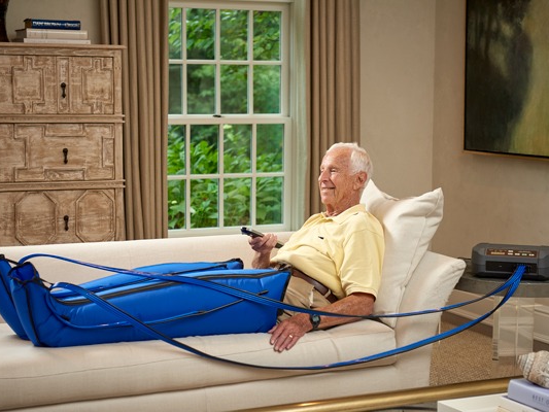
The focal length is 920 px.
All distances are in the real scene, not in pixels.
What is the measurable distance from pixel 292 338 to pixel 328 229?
589 millimetres

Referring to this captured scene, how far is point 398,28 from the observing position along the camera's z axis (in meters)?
6.23

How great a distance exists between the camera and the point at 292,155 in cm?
613

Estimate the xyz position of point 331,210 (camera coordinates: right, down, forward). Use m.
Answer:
(0.24, 0.02, 3.87)

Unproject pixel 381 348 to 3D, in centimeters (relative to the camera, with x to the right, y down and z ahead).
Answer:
(40, 53, 346)

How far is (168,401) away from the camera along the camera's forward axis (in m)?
3.17

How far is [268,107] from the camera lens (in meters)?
6.09

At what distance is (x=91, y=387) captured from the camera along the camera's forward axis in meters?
3.05

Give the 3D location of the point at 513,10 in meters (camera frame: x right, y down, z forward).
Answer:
(1.42, -1.16, 5.49)

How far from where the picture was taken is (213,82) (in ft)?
19.5

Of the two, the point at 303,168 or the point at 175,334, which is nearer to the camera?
the point at 175,334

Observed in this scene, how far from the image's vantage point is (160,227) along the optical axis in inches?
218

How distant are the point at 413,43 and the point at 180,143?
5.71ft

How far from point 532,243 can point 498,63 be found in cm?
111

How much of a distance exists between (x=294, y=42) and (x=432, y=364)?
230 cm

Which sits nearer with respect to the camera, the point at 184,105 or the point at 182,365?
the point at 182,365

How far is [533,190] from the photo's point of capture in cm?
546

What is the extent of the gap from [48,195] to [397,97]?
99.9 inches

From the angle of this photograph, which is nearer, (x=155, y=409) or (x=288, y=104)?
(x=155, y=409)

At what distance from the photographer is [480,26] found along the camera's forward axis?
228 inches

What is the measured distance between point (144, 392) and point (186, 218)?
2.85 m
